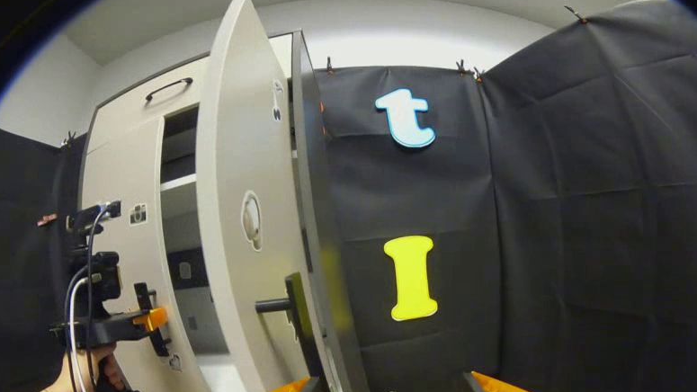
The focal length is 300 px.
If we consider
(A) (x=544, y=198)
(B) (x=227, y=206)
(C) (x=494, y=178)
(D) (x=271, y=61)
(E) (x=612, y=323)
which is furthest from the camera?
(C) (x=494, y=178)

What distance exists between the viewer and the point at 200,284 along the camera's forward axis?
71.0cm

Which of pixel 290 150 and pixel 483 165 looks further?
pixel 483 165

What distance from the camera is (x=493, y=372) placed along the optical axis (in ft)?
2.88

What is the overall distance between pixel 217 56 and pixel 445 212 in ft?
3.14

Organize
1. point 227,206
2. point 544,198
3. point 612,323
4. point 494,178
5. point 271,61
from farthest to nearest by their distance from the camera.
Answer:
point 494,178 > point 544,198 > point 612,323 > point 271,61 > point 227,206

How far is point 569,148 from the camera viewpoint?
2.343 feet

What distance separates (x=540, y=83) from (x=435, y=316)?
3.508ft

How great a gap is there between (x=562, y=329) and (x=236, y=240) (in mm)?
1017

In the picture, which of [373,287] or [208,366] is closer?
[208,366]

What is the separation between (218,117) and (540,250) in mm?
1013

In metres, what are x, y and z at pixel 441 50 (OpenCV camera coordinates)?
(0.416, -0.850, 1.225)

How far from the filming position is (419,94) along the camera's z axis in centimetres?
112.5

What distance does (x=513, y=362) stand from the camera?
0.82m

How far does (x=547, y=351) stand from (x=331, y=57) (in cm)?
160.8

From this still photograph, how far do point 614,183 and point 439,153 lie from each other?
648mm

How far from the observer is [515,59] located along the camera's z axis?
0.93 m

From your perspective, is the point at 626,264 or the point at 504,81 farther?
the point at 504,81

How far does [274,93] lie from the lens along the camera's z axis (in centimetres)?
38.0

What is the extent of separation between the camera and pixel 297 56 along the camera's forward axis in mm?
485

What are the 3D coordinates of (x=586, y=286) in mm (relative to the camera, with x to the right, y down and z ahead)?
(720, 273, 611)

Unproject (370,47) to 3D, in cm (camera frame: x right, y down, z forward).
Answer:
(7.6, -81.2, 120.3)

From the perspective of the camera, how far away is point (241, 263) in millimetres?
188
